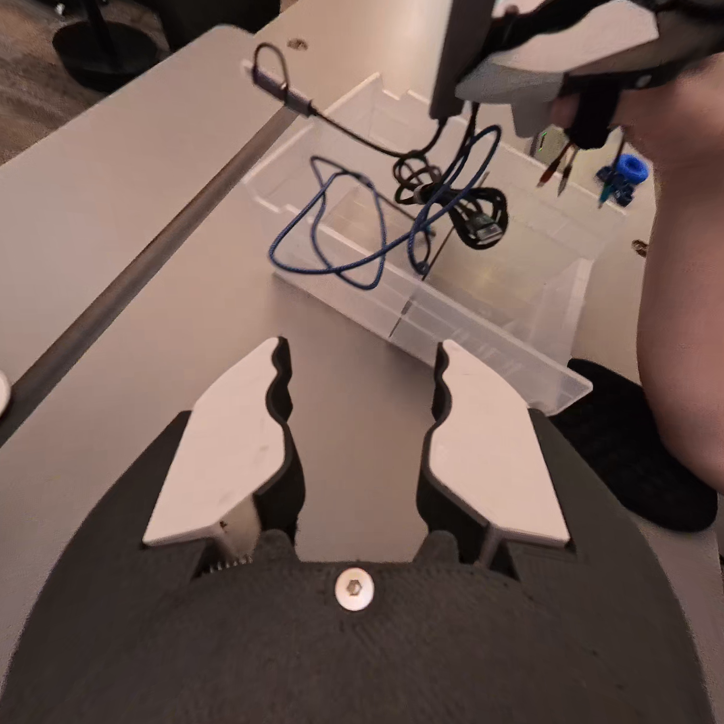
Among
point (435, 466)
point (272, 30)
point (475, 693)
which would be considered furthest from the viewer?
point (272, 30)

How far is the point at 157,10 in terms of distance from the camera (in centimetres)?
52.1

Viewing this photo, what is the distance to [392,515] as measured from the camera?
0.834 feet

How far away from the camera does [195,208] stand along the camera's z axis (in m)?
0.334

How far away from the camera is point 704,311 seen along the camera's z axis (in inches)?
9.79

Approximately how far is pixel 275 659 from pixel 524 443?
0.065 m

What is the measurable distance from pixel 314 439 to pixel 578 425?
9.62 inches

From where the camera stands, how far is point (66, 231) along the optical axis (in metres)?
0.294

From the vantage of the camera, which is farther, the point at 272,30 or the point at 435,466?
the point at 272,30

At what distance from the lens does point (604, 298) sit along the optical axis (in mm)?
410

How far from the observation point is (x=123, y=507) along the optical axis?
66 millimetres

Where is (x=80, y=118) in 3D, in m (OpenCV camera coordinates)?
(-0.300, -0.259, 0.351)

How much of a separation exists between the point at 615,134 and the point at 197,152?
0.795 metres

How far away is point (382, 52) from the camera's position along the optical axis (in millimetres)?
601

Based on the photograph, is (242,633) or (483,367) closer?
(242,633)

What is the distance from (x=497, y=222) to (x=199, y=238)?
273mm

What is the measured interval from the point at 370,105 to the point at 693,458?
1.477ft

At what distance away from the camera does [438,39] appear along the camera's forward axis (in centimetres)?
67.3

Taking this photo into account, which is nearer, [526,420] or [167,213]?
[526,420]

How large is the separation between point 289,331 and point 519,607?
27.5 cm

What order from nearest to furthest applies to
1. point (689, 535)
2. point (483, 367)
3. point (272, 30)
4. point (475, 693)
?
point (475, 693) → point (483, 367) → point (689, 535) → point (272, 30)

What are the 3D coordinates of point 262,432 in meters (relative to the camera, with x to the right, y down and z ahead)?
(-0.025, 0.018, 0.083)

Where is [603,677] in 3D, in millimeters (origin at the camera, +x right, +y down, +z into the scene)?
(31, 40, 41)
